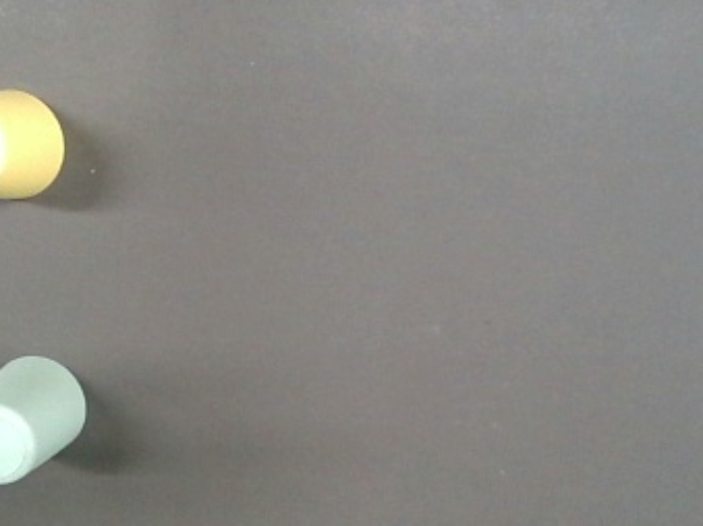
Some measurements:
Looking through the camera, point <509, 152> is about 56.8cm away.
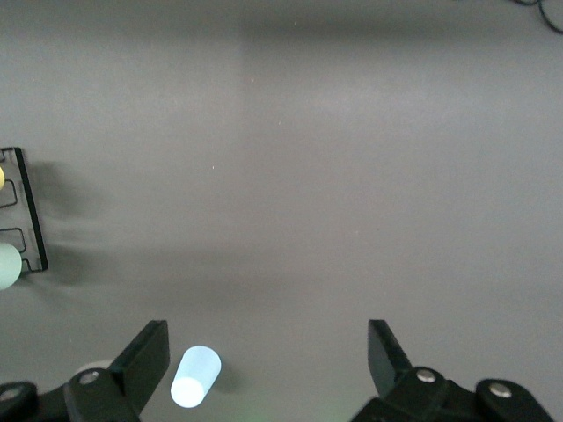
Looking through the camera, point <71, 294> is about 63.6cm away.
